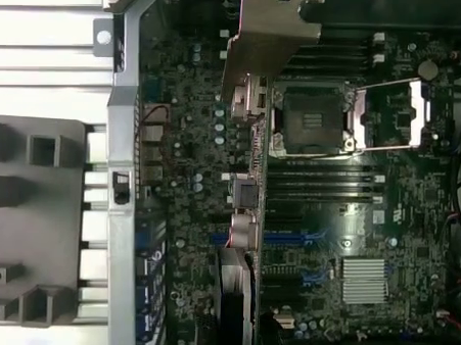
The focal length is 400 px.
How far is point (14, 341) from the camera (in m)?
0.41
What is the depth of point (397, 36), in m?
0.39
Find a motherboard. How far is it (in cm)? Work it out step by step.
Pixel: (352, 261)
Edges: (155, 193), (447, 187)
Span in the image = sqrt((447 - 155)^2 + (193 - 187)^2) = 292 px
True span ≈ 29.2 cm
Depth = focal length * true span / span in the image = 400 * 29.2 / 292 = 40.0 cm
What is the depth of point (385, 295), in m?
0.40
